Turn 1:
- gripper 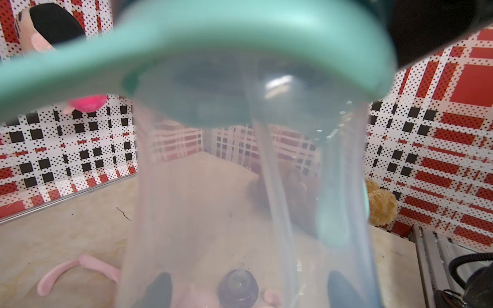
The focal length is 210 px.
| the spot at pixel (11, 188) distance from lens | 450 millimeters |
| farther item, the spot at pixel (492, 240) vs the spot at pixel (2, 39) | the spot at pixel (492, 240) |
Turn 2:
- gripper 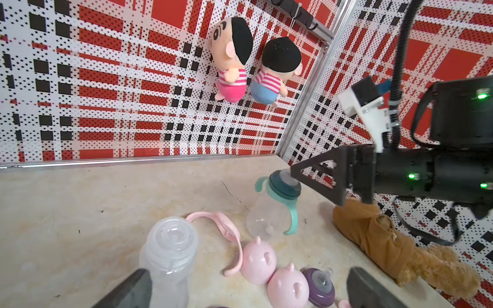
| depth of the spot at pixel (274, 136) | 904 millimeters |
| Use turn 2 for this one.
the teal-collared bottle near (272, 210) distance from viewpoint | 414 millimeters |
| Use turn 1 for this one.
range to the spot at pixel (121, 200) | 506 millimeters |
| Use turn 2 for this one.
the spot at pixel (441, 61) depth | 569 millimeters |
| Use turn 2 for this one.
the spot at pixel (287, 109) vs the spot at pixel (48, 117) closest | the spot at pixel (48, 117) |
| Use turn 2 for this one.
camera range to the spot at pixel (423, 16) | 595 millimeters |
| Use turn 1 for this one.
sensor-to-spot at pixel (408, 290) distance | 364 millimeters |
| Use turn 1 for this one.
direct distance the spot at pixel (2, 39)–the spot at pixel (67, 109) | 146 millimeters |
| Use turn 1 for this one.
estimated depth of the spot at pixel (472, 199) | 463 millimeters |
